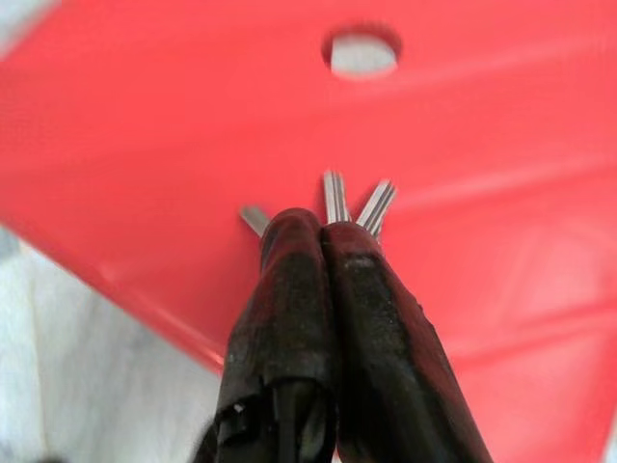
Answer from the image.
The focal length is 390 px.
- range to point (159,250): 0.12 m
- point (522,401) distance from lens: 0.11 m
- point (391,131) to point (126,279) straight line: 0.10 m
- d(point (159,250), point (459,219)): 0.09 m
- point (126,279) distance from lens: 0.12 m
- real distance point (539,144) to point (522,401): 0.08 m
